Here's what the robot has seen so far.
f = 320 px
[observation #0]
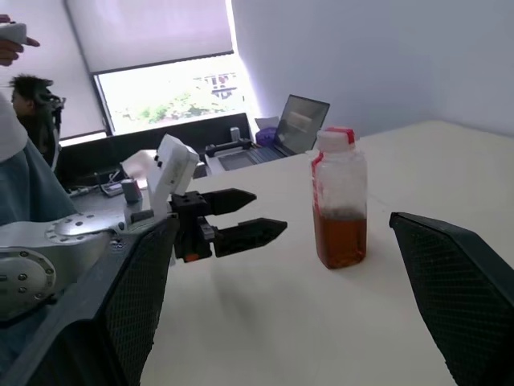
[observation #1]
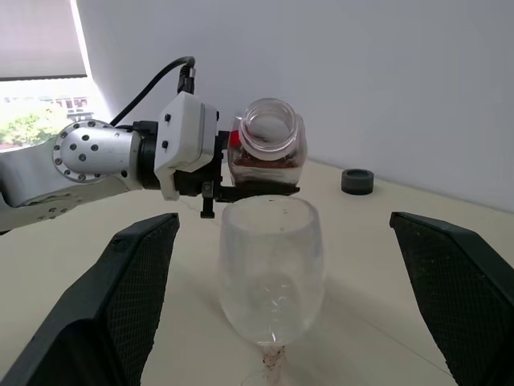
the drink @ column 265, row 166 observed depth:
8.8 inches
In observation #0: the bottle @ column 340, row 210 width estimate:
2.2 inches
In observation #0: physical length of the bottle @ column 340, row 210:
6.2 inches
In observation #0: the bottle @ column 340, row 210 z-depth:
13.7 inches
